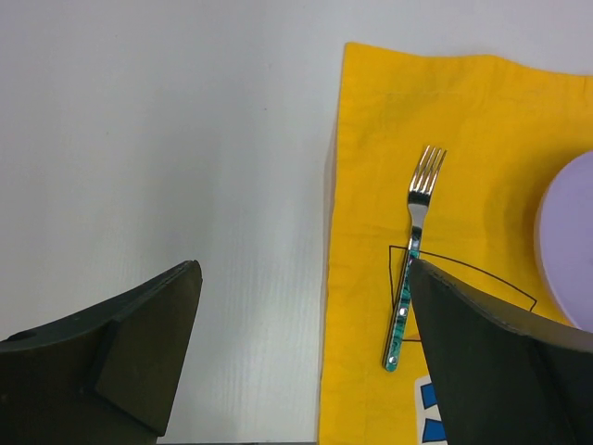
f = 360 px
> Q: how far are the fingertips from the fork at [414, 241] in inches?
8.8
